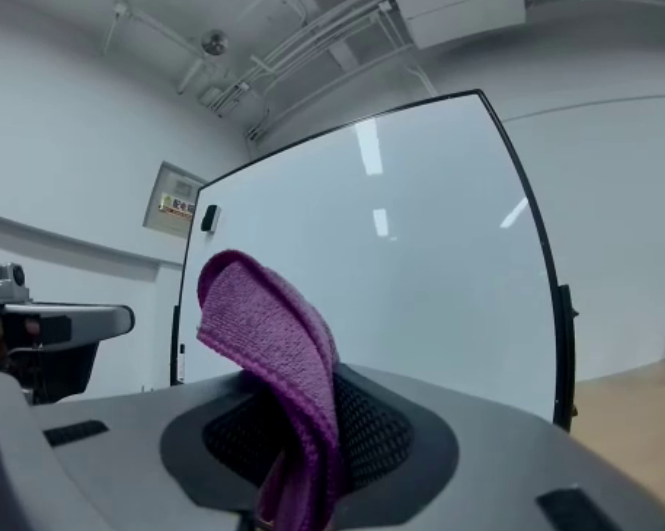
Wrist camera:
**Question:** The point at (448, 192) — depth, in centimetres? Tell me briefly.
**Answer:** 47.1 cm from the camera.

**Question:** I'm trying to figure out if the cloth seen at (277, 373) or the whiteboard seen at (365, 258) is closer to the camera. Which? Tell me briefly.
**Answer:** Closer: the cloth

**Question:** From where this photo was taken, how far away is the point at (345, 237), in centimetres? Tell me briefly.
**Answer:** Maybe 55.5 cm.

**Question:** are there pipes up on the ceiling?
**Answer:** yes, there are

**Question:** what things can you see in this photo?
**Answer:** a purple cloth in a gripper, a whiteboard with a small black item on it, a wall panel, a grey and black device on the left, and ceiling pipes.

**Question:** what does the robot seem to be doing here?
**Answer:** probably wiping the whiteboard

